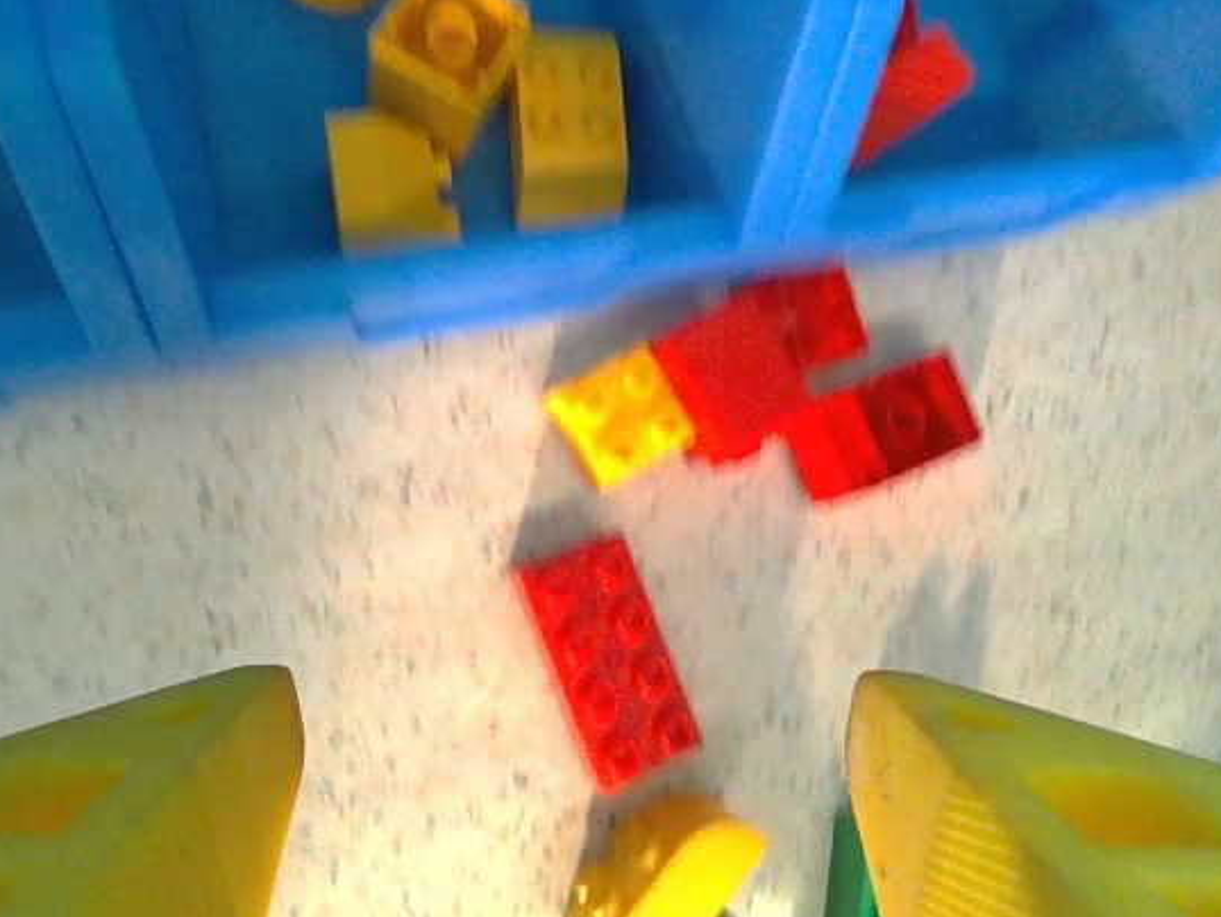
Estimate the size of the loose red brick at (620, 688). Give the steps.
Actual size ≈ 6.3 cm
Opposite edges: (567, 550), (652, 770)
Apparent size = √((652 - 567)² + (770 - 550)²) = 236 px
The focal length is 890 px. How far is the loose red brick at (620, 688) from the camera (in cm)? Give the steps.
Distance = focal length × actual size / apparent size = 890 × 6.3 / 236 = 23.8 cm
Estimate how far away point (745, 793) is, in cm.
26.1
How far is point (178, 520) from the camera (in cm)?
24.0
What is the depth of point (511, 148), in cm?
26.8
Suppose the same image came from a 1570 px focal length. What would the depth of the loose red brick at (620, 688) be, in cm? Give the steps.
Distance = focal length × actual size / apparent size = 1570 × 6.3 / 236 = 41.9 cm
